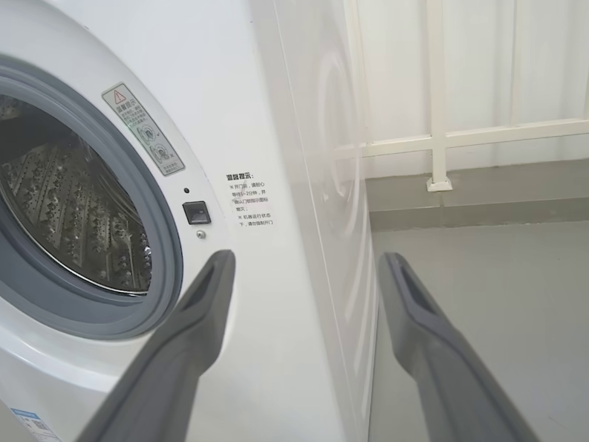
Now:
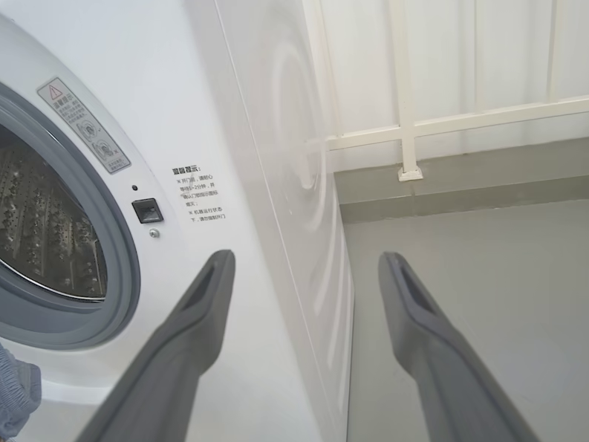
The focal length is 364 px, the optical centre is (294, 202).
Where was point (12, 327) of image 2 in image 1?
[54, 315]
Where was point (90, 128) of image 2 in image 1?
[149, 132]
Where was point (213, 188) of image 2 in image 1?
[264, 195]
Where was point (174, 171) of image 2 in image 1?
[228, 177]
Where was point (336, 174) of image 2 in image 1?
[366, 182]
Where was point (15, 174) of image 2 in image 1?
[59, 169]
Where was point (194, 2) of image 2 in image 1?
[259, 19]
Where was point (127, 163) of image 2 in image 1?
[181, 166]
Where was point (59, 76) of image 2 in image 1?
[124, 82]
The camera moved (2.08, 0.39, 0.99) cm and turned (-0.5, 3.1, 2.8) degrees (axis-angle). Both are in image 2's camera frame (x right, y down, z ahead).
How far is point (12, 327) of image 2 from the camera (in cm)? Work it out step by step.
Same point in image 1: (54, 315)
Lens distortion: too large to triangulate
Depth ≈ 43.5 cm
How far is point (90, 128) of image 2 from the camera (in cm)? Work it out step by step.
Same point in image 1: (149, 132)
Lens distortion: small
With the camera's turn undone = (149, 132) rotated by (0.5, -3.1, -2.8) degrees = (122, 135)
Shift in x = 122 - 90 = 32 px
Pixels from centre = 122 - 294 = -172 px
Depth = (focal length · move right - pixels from centre · move ahead) / shift = (364 · 2.08 - (-172) · 0.99) / 32 = (757.12 - (-170.28)) / 32 = 927.4 / 32 = 29.0 cm
